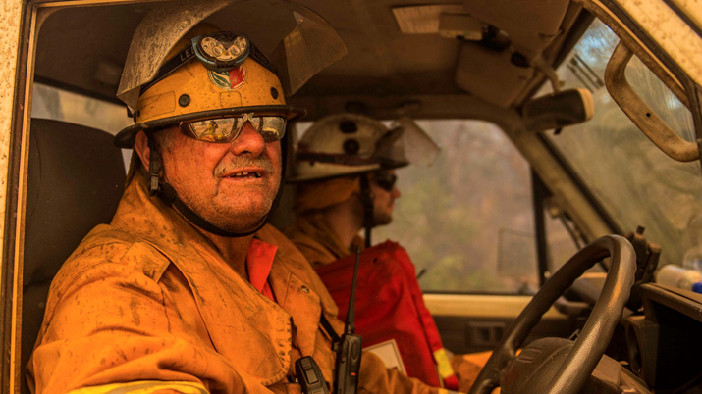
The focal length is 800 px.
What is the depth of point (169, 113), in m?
1.175
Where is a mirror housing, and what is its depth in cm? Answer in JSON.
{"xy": [558, 110], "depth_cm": 152.3}
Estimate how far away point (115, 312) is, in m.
0.898
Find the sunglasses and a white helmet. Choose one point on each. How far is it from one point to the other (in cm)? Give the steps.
Sunglasses: at (235, 127), depth ≈ 117.4 cm
White helmet: at (348, 148), depth ≈ 192.4 cm
Gap in the image plane ≈ 22.4 cm
Depth gap = 192.4 - 117.4 = 75.0 cm
Straight-line distance = √(gap in the image plane² + depth gap²) = √(22.4² + 75.0²) = 78.3 cm
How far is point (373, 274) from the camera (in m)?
1.751
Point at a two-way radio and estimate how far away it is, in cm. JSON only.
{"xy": [344, 364], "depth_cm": 123.7}
